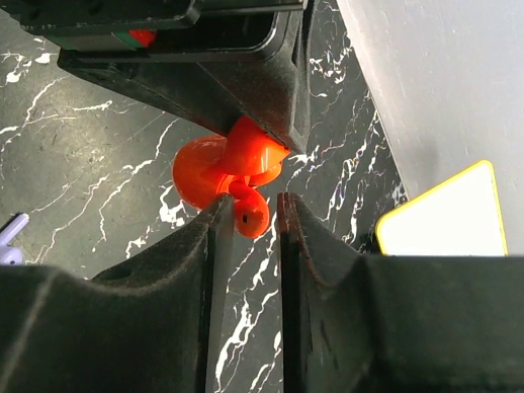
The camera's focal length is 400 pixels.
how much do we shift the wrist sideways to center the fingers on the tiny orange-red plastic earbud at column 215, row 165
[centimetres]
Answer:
1.5 centimetres left
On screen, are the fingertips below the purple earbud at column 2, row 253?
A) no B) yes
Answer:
A) no
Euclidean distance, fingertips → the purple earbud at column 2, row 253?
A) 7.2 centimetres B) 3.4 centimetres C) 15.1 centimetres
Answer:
C) 15.1 centimetres
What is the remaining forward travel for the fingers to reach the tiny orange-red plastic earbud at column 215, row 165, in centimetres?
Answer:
1.1 centimetres
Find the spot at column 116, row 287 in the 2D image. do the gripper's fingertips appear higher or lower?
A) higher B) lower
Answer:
A) higher
